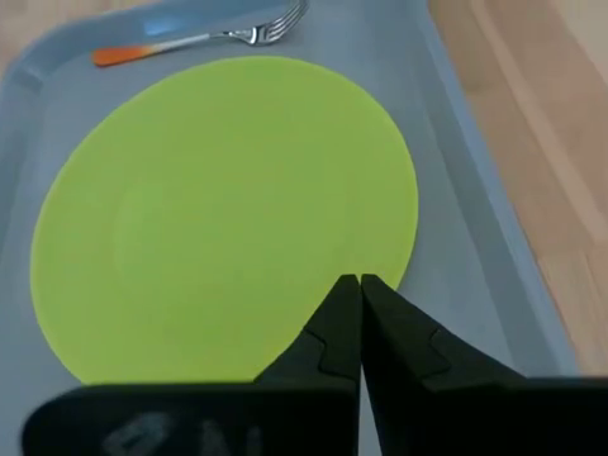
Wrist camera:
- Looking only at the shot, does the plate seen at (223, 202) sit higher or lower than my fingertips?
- Higher.
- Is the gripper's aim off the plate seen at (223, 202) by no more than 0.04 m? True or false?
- False.
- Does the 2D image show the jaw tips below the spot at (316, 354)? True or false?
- False.
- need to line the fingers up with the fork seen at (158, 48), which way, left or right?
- Left.
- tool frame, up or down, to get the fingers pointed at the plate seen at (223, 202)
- Down.
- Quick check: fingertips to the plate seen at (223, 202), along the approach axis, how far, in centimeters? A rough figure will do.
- 16 cm.
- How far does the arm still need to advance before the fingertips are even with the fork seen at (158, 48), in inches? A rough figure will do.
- 12 in.
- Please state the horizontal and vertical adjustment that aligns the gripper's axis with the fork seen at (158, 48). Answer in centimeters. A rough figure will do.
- 16 cm to the left and 8 cm up.
